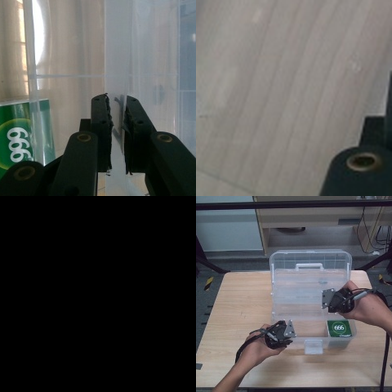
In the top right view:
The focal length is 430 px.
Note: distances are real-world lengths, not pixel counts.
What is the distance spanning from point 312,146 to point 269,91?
3.6 cm

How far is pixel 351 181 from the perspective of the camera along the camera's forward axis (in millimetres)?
70

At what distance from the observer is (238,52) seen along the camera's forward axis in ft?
0.76

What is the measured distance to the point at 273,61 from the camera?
22.2 centimetres

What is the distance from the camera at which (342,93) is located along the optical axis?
202mm

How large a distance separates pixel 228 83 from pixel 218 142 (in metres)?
0.03

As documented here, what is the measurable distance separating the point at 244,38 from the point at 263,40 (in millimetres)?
11

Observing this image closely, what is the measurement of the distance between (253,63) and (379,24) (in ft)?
0.22

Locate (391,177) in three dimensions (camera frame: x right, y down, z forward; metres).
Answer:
(0.016, 0.013, 0.069)

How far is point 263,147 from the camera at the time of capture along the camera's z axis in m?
0.22

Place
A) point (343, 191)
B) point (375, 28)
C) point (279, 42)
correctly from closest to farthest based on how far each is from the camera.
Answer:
point (343, 191), point (375, 28), point (279, 42)

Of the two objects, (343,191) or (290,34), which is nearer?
(343,191)

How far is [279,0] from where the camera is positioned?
0.22 metres

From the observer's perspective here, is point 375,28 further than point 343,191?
Yes

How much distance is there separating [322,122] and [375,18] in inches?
2.16

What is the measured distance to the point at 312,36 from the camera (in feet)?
0.70

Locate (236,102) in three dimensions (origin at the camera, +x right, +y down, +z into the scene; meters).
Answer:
(-0.027, 0.002, 0.229)

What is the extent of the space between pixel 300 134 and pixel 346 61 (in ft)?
0.13

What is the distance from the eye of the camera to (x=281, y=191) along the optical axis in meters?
0.21

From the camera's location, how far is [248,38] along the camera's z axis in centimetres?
23.0

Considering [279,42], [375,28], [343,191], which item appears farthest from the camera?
[279,42]

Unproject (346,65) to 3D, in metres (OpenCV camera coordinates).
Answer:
(0.024, -0.015, 0.202)
